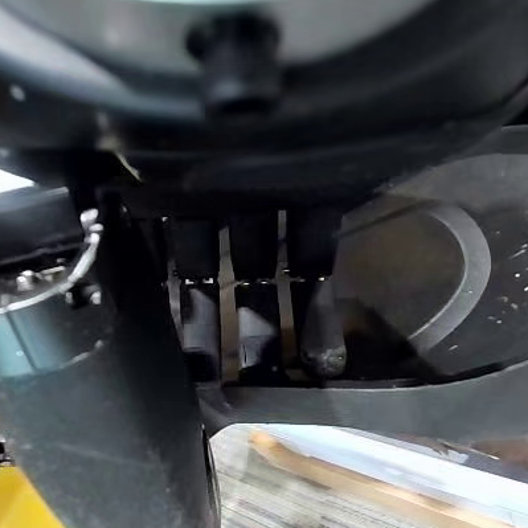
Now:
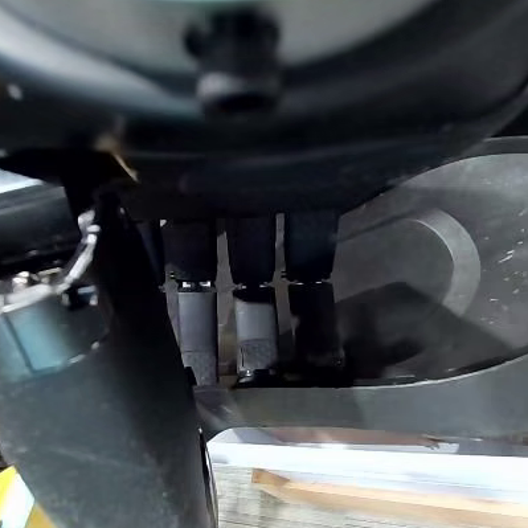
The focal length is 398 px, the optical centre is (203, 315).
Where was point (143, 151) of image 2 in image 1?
on the gripper
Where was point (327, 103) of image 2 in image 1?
on the gripper
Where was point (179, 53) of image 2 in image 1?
on the gripper
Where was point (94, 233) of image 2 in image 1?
on the gripper
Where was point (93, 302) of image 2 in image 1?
on the gripper
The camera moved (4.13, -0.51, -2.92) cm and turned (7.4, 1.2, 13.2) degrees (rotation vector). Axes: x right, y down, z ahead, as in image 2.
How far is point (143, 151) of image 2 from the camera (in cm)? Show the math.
In image 1: it moves with the camera, so can't triangulate
Depth ~ 5.5 cm
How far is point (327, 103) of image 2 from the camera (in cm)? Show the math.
In image 1: it moves with the camera, so can't triangulate
Depth ~ 4.9 cm
